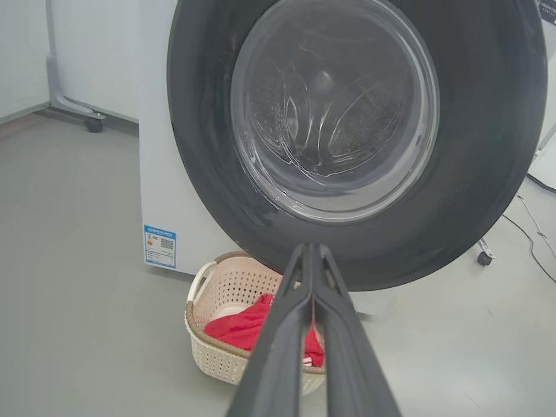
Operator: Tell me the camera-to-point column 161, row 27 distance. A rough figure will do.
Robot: 40 cm.
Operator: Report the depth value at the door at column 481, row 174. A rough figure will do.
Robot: 29 cm.
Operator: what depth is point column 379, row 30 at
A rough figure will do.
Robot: 40 cm.
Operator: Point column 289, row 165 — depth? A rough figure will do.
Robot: 51 cm.
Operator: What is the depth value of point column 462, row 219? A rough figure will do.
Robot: 30 cm.
